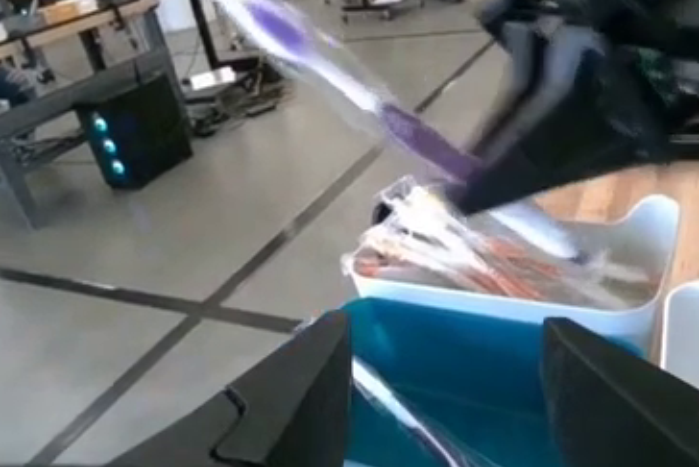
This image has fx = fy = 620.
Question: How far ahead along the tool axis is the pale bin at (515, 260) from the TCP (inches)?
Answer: 12 in

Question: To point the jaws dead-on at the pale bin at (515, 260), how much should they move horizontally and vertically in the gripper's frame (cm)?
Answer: right 7 cm, down 10 cm

